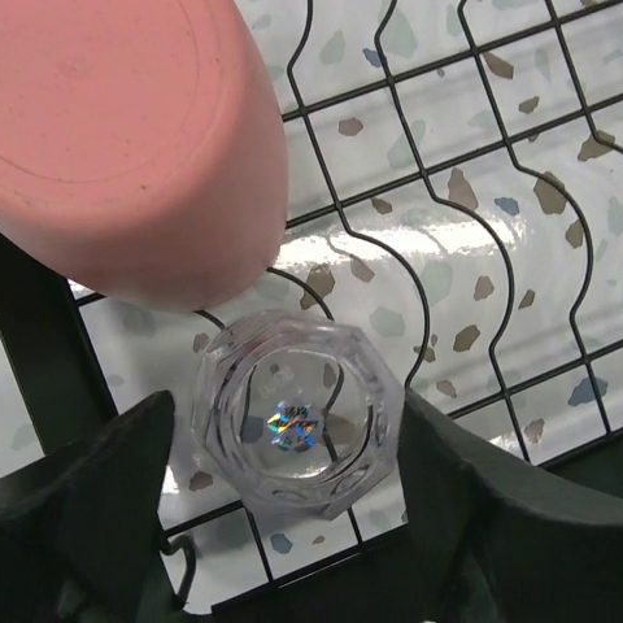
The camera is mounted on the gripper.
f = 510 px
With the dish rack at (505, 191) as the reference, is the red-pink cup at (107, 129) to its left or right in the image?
left

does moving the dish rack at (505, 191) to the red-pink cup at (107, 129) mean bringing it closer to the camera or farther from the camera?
closer

